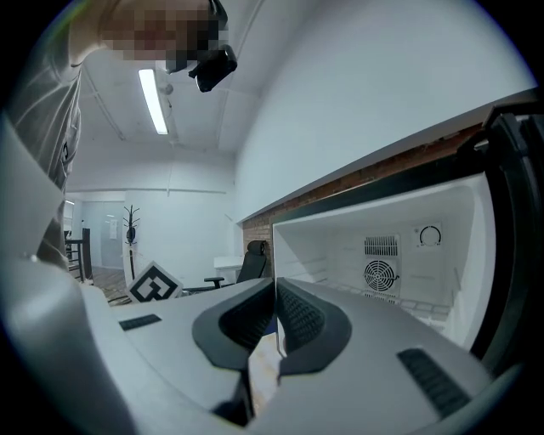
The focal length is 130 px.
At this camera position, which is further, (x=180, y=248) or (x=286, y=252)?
(x=180, y=248)

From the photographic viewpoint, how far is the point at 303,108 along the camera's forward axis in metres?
0.645

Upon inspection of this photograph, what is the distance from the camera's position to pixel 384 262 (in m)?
0.243

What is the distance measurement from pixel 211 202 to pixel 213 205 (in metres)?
0.076

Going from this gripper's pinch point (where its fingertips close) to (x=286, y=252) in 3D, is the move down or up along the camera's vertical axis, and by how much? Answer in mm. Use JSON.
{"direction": "down", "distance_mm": 44}

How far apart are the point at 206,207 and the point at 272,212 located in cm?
176.7

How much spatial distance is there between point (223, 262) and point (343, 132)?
195.7 centimetres

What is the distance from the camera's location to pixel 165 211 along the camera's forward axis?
2.072 m

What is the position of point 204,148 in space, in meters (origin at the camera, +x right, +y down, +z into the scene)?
(-1.607, -1.578, 2.504)

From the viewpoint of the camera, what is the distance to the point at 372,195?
0.113m

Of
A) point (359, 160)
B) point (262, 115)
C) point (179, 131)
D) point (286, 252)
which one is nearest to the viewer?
point (286, 252)

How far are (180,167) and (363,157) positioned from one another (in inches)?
121.83

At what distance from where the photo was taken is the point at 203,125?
193.4 cm

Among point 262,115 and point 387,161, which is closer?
point 387,161

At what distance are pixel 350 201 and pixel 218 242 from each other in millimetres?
2676

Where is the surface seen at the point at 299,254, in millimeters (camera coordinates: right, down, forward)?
(70, 106, 362)

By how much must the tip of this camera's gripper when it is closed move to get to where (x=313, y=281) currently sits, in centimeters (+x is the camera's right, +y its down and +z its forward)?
(12.5, 14.6, 26.2)

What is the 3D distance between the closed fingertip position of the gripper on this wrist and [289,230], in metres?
0.239

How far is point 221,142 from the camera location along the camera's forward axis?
2317mm

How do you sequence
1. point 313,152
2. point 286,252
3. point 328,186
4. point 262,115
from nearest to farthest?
1. point 286,252
2. point 313,152
3. point 328,186
4. point 262,115

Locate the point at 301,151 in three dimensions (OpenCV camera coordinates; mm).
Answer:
(149, -381, 687)

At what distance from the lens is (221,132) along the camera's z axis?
2060mm

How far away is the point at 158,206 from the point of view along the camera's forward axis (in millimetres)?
2018

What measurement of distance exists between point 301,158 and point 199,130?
2.528 meters

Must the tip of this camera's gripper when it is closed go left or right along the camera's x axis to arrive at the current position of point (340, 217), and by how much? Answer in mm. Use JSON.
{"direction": "right", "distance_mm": 99}

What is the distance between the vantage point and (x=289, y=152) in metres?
0.799

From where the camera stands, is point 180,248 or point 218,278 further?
point 180,248
